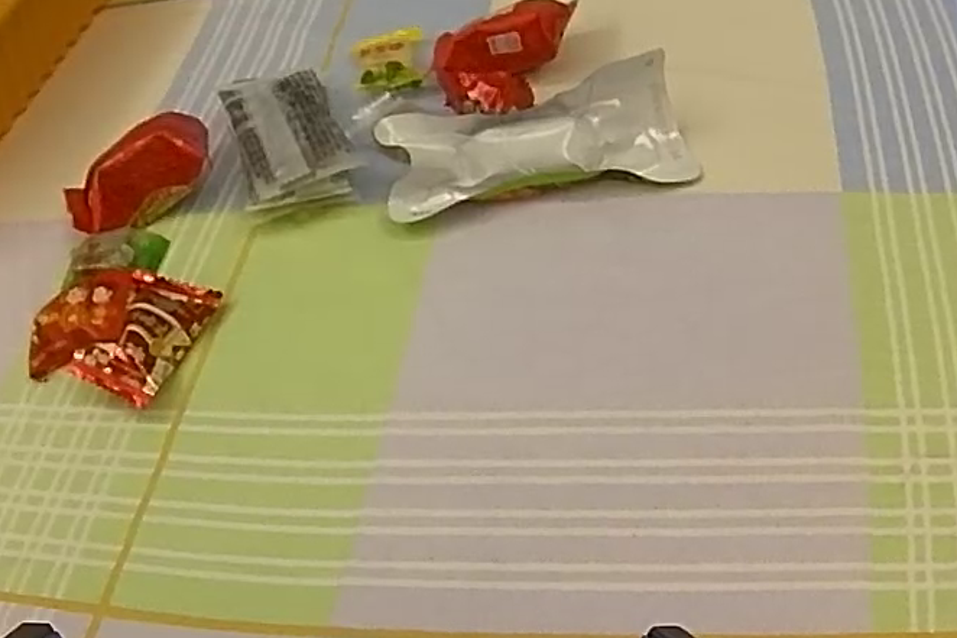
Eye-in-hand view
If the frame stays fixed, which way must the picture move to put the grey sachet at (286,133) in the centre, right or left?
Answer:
right
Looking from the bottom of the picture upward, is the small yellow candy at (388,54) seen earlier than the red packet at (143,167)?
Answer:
no
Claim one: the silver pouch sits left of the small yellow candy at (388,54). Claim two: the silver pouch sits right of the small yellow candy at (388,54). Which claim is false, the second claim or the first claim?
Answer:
the first claim
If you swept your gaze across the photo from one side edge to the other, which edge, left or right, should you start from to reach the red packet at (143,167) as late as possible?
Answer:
right
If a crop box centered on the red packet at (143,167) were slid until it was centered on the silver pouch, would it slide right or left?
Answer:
right
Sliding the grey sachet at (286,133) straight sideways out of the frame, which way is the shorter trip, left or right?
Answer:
left
